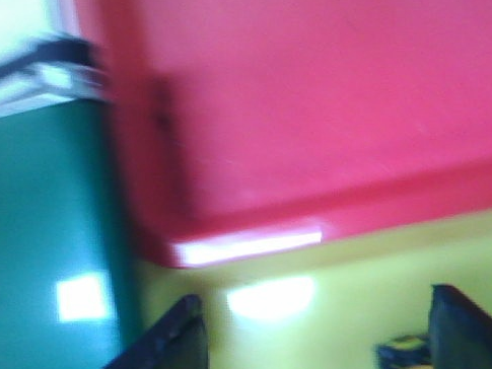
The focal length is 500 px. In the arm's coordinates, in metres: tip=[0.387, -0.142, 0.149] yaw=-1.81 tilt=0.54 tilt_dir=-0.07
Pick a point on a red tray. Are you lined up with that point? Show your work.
Red tray: at (305, 103)
Where the gripper would land: (350, 303)
Offset right in the image ~ -0.020 m
Offset up in the image ~ 0.102 m
Image right, in the arm's axes = (cos(yaw), sin(yaw)) = (cos(-1.81), sin(-1.81)) = (-0.237, -0.972)
Image up, in the arm's axes = (-sin(yaw), cos(yaw)) = (0.972, -0.237)
Move = offset right * image right + offset up * image up = -0.020 * (-0.237, -0.972) + 0.102 * (0.972, -0.237) = (0.104, -0.005) m
New position = tip + move = (0.387, -0.142) + (0.104, -0.005) = (0.491, -0.147) m
Distance to move = sqrt(0.104**2 + (-0.005)**2) = 0.104 m
Lined up (within 0.02 m)? 0.104 >= 0.02, so no
